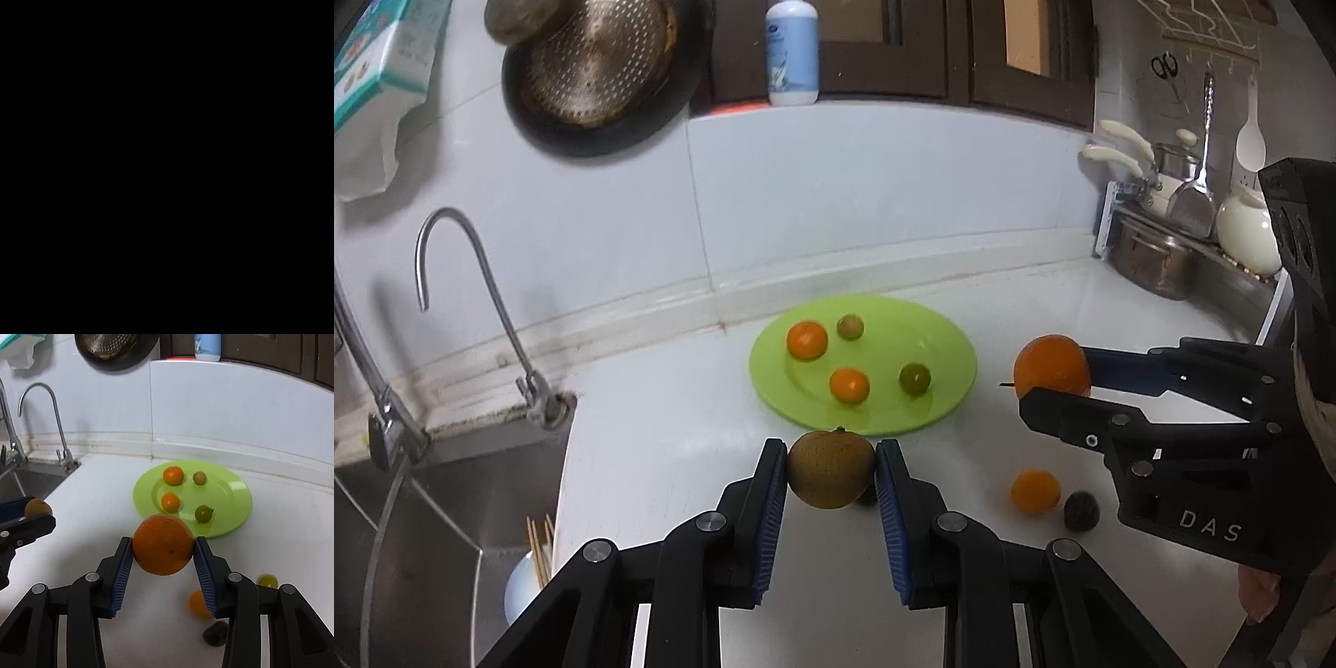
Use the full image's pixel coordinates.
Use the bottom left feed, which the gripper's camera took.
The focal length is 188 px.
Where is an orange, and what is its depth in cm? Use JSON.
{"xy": [163, 544], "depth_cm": 10.6}
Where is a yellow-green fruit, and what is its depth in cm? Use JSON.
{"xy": [267, 581], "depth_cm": 18.8}
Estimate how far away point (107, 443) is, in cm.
49.7
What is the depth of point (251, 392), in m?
0.33
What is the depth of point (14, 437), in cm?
48.3
